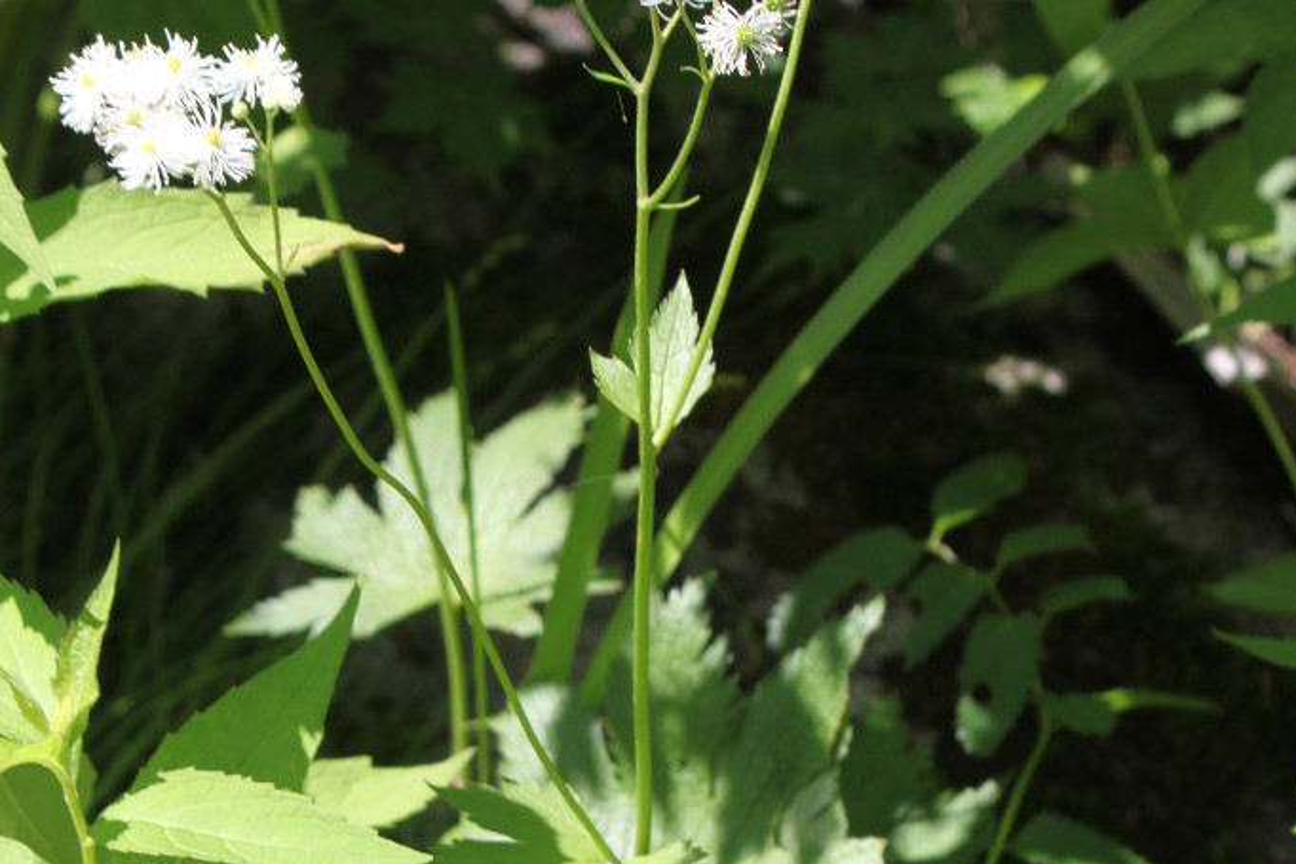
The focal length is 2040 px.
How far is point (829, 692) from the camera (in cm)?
55.0
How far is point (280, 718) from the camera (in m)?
0.472
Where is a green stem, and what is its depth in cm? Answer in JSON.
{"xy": [430, 530], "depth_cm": 43.0}
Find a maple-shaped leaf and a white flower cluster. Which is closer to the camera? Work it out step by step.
Maple-shaped leaf: at (753, 853), depth: about 54.2 cm
White flower cluster: at (173, 107), depth: about 41.2 cm
Depths: 41.2 < 54.2
Closer: white flower cluster
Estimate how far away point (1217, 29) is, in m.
0.577
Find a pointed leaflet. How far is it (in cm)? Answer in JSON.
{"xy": [114, 251], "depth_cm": 49.1}
